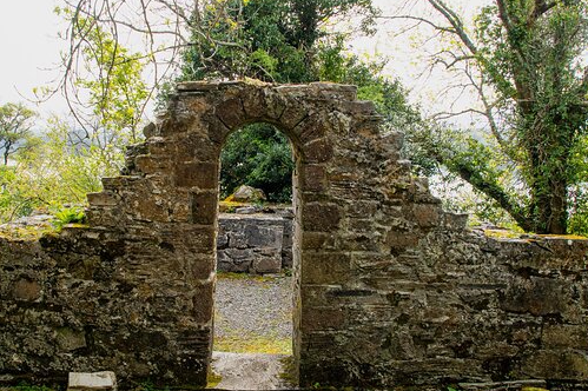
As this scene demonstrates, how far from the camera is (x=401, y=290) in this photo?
15.1 ft

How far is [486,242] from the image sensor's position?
15.4 ft

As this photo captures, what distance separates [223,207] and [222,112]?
21.2 ft

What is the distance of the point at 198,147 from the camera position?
438 centimetres

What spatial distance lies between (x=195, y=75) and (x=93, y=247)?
31.2 ft

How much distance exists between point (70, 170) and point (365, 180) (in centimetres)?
1233

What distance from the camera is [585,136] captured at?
32.6ft

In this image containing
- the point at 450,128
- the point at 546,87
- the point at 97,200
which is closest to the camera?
the point at 97,200

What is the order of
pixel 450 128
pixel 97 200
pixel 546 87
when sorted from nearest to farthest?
pixel 97 200
pixel 546 87
pixel 450 128

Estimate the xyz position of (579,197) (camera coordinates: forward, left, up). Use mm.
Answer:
(10296, -5815, -34)

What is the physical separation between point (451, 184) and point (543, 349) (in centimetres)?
749

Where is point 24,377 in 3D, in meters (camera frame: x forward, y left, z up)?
(4.32, 2.51, -1.69)

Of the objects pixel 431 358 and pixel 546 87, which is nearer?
pixel 431 358

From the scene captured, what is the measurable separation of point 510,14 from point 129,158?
9.27 meters

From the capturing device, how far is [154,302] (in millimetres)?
4391

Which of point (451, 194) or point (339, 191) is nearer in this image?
point (339, 191)

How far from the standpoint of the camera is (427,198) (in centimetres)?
461

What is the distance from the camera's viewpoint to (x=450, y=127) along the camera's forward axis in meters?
12.0

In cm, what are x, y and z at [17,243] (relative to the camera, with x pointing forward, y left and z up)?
(426, 254, -44)

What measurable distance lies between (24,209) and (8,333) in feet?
36.9

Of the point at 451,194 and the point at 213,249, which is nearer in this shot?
the point at 213,249

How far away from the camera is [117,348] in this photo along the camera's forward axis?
4.39 metres

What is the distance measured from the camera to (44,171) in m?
17.9
